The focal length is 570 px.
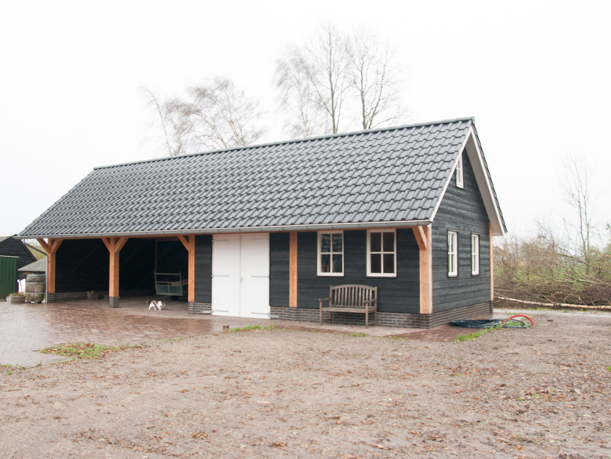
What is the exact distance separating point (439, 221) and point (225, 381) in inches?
320

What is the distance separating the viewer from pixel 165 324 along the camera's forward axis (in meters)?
14.9

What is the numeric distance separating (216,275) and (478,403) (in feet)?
36.2

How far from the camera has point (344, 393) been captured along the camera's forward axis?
723 centimetres

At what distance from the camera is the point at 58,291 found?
21.5 m

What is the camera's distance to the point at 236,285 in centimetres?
1635

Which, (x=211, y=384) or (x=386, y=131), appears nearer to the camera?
(x=211, y=384)

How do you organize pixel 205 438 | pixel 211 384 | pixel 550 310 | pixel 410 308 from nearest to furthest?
pixel 205 438
pixel 211 384
pixel 410 308
pixel 550 310

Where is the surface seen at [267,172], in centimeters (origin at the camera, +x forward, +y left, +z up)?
(1780, 120, 177)

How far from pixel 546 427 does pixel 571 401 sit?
1.25 meters

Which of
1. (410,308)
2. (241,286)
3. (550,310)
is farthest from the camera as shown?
(550,310)

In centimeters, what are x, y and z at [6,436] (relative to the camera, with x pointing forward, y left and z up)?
(543, 286, -197)

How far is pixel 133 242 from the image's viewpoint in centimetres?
2309

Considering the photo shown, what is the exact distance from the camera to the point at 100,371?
8542mm

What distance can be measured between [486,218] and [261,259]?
759cm

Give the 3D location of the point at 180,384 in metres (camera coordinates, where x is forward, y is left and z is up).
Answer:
(7.63, 1.67, -2.07)

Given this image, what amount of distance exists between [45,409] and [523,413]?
5.34 m

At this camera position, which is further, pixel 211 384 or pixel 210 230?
pixel 210 230

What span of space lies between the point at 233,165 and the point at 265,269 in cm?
501

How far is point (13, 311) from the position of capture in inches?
733

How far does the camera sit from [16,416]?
608 centimetres

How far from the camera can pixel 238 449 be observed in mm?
5195

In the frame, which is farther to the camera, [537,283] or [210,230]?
[537,283]
